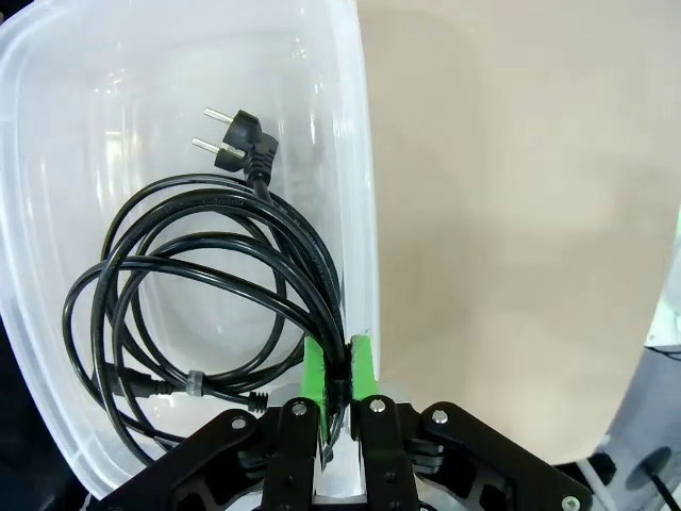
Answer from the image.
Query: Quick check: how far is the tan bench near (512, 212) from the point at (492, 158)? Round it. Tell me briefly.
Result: The distance is about 0.04 m.
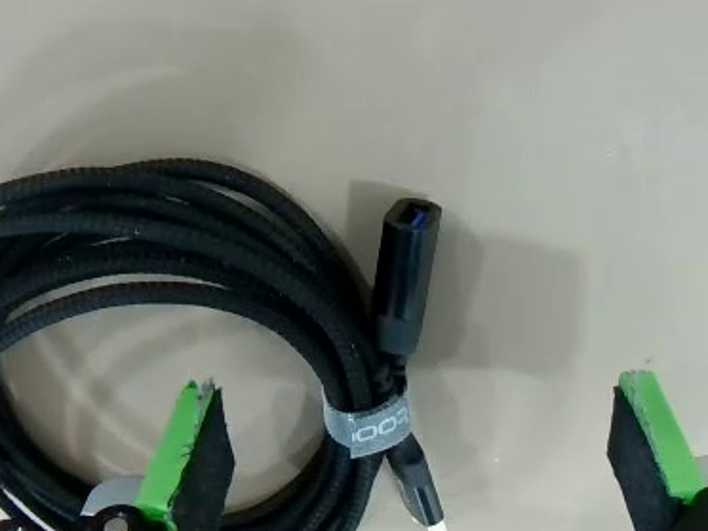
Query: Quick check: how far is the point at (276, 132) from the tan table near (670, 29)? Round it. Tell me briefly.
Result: The distance is about 0.09 m.
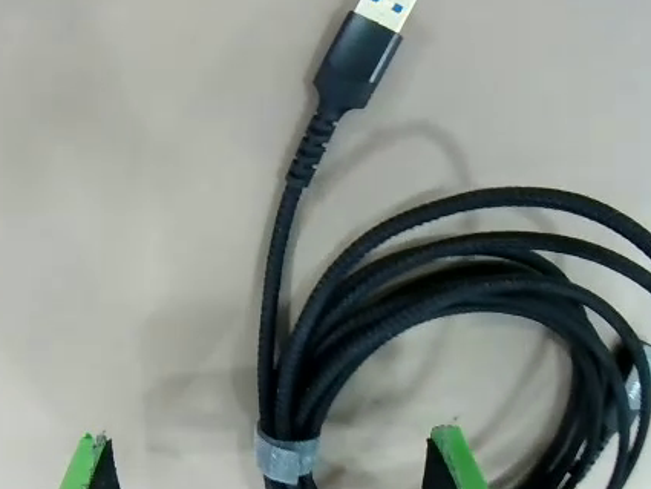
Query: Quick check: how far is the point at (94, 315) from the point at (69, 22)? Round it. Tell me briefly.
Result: The distance is about 0.08 m.
